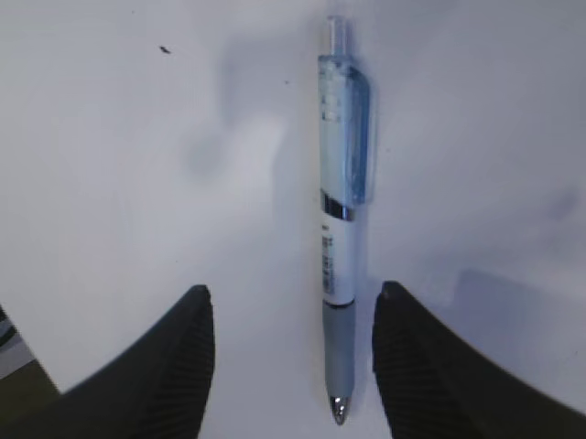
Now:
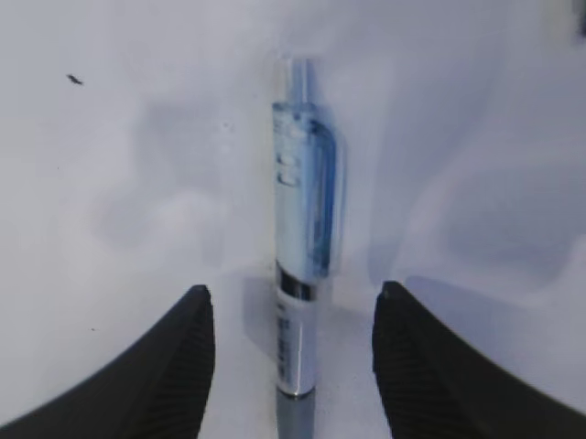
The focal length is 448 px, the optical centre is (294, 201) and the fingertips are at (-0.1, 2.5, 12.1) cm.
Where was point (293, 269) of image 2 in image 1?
[334, 193]
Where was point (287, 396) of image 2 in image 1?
[331, 306]
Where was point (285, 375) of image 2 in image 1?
[329, 287]
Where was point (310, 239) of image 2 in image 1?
[349, 169]
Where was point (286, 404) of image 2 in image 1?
[330, 314]
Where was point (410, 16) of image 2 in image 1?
out of view
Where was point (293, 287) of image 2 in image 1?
[335, 209]
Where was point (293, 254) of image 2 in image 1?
[334, 181]
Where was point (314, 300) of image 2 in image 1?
[353, 221]
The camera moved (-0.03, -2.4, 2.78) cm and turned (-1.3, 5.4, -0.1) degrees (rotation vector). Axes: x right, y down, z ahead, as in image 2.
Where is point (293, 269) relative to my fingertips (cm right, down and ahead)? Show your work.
Match in image 1: (334, 193)
Lens distortion: small
Corrected for the turn = (334, 193) rotated by (1.3, -5.4, 0.1) degrees = (292, 183)
Parallax in y = 183 - 269 = -86 px
Pixels from centre = 183 - 201 = -18 px
Depth = (focal length · move down - pixels from centre · move ahead) / parallax = (448 · (-2.4) - (-18) · 2.78) / (-86) = (-1075.2 - (-50.04)) / (-86) = -1025.16 / (-86) = 11.9 cm
Right of the camera = (x - centre x) · depth / focal length = (293 - 294) · 11.9 / 448 = 0.0 cm
Down from the camera = (y - centre y) · depth / focal length = (269 - 201) · 11.9 / 448 = 1.8 cm
Offset = (right, down, depth) - fingertips = (0.0, 1.8, 11.9) - (-0.1, 2.5, 12.1) = (0.1, -0.7, -0.2) cm
Would the fingertips close on that exact spot? yes
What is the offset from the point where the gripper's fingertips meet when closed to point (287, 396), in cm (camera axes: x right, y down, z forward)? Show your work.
Match in image 1: (331, 306)
Lens distortion: small
Corrected for the turn = (331, 306) rotated by (1.3, -5.4, 0.1) degrees = (288, 295)
Parallax in y = 295 - 396 = -101 px
Pixels from centre = 295 - 201 = 94 px
Depth = (focal length · move down - pixels from centre · move ahead) / parallax = (448 · (-2.4) - 94 · 2.78) / (-101) = (-1075.2 - 261.32) / (-101) = -1336.52 / (-101) = 13.2 cm
Right of the camera = (x - centre x) · depth / focal length = (287 - 294) · 13.2 / 448 = -0.2 cm
Down from the camera = (y - centre y) · depth / focal length = (396 - 201) · 13.2 / 448 = 5.7 cm
Offset = (right, down, depth) - fingertips = (-0.2, 5.7, 13.2) - (-0.1, 2.5, 12.1) = (-0.1, 3.2, 1.1) cm
Would the fingertips close on that exact spot? no
